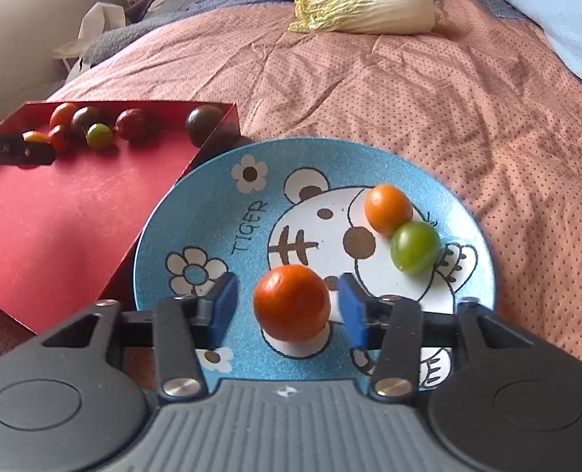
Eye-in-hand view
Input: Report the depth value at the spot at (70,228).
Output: It's roughly 25.1 cm from the lens.
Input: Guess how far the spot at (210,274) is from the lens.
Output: 21.2 cm from the camera.
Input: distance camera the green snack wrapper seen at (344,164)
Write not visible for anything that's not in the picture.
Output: not visible
